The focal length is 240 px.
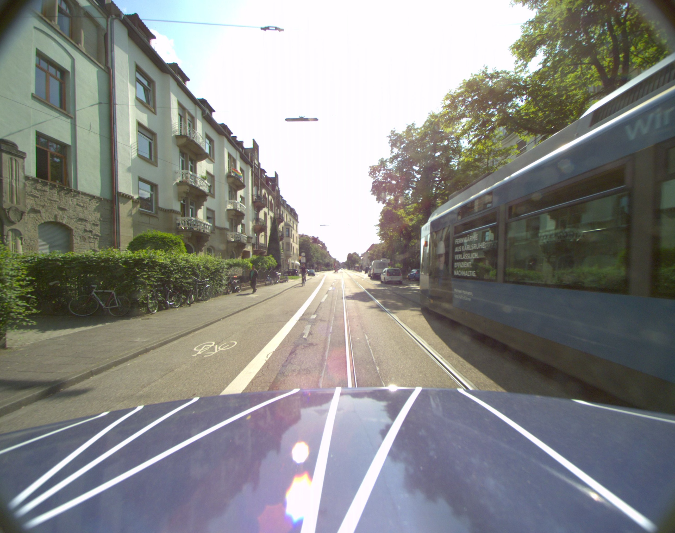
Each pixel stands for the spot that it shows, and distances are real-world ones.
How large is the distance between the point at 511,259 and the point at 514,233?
0.42 metres

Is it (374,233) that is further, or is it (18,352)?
(374,233)

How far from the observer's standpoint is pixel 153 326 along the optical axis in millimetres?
6928

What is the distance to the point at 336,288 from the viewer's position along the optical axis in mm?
18711

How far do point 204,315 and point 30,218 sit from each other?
332 inches

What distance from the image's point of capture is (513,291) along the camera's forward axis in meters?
3.49

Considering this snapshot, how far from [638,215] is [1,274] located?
35.6 ft

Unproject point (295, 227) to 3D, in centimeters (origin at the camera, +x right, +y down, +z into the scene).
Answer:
(-1164, -1123, 6362)

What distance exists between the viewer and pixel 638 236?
3.33m

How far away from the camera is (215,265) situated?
11.9 m

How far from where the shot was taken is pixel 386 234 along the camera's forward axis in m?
43.4

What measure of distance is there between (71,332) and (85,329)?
276mm

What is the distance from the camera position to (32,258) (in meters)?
8.02

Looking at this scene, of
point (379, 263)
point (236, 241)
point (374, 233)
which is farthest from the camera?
point (374, 233)

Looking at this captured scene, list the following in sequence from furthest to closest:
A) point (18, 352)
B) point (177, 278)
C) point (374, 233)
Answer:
1. point (374, 233)
2. point (177, 278)
3. point (18, 352)

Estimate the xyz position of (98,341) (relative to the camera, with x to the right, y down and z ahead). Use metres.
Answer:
(-5.59, 1.68, 5.51)

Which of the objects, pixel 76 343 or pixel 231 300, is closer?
pixel 76 343

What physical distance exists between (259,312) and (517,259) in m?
8.25

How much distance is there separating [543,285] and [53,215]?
55.6ft

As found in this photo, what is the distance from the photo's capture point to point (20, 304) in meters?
4.74

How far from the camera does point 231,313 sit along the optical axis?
8.78m

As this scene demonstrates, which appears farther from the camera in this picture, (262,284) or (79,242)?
(262,284)

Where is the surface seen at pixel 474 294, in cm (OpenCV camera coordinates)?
(260, 48, 453)
